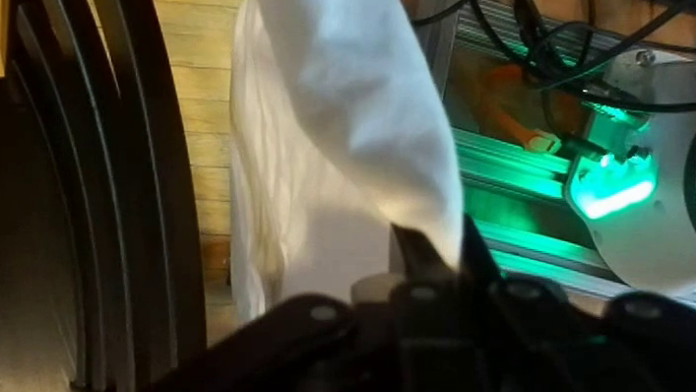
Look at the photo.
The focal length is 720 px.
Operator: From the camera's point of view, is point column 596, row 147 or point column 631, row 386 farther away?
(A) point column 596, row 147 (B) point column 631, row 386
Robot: (A) point column 596, row 147
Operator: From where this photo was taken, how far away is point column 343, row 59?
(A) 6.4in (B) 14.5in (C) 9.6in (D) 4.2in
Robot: (A) 6.4in
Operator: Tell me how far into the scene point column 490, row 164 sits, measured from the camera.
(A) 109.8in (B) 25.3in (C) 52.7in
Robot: (B) 25.3in
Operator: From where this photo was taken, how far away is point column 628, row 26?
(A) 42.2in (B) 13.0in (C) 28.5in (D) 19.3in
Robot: (C) 28.5in
